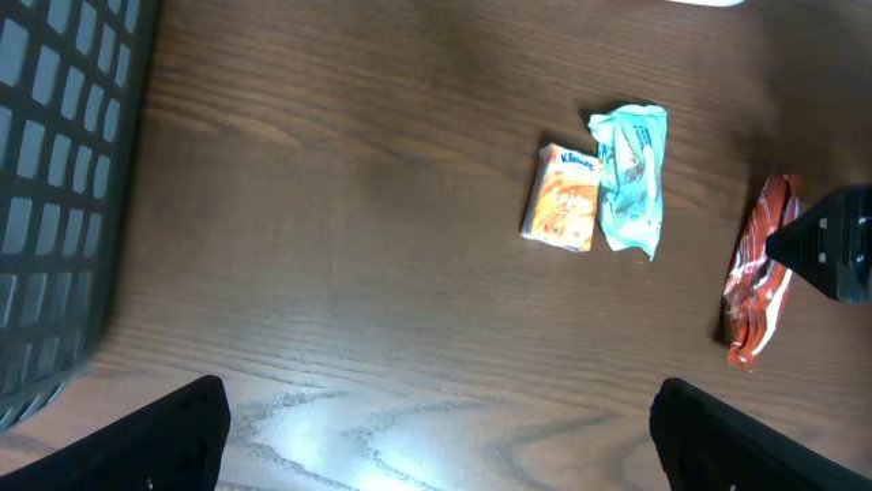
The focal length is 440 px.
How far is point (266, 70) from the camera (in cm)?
34.0
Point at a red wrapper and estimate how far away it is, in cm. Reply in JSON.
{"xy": [758, 280], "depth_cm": 37.0}
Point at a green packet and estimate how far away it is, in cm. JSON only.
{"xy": [628, 130], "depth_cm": 33.6}
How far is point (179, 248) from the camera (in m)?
0.324
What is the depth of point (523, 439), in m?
0.352
